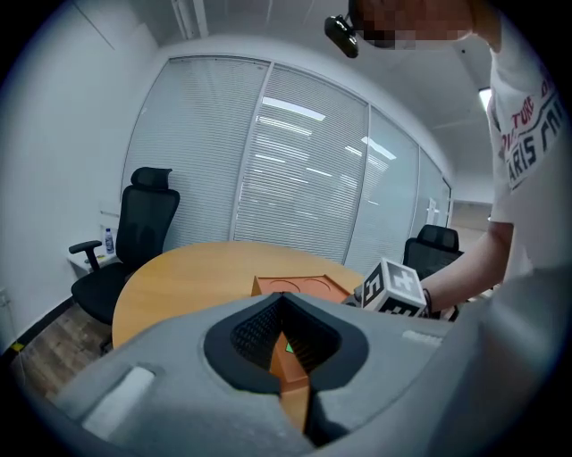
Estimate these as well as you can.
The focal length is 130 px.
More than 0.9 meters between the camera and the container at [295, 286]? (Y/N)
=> N
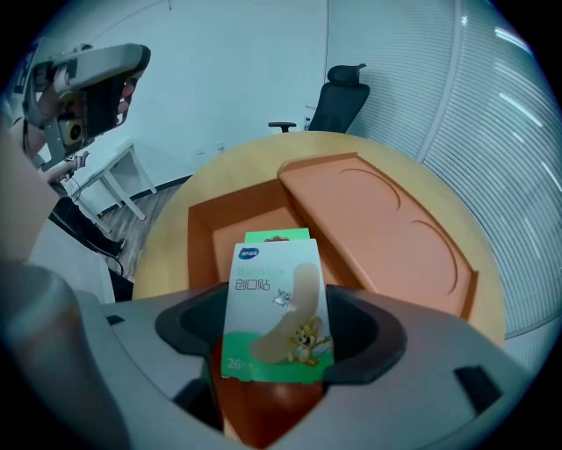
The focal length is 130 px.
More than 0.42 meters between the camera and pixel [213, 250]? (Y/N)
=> N
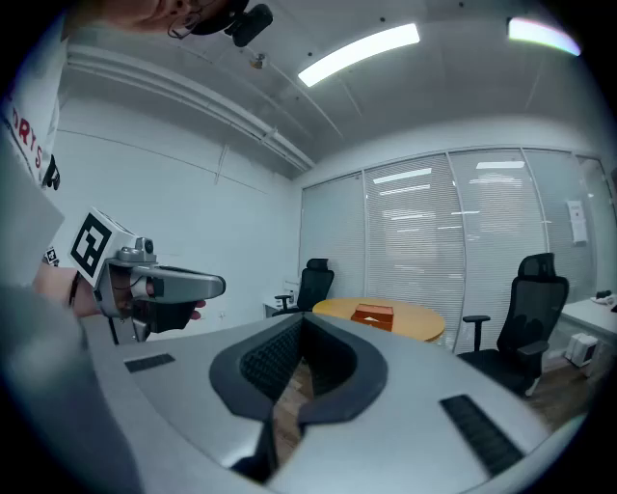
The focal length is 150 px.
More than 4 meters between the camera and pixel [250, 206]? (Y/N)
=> N
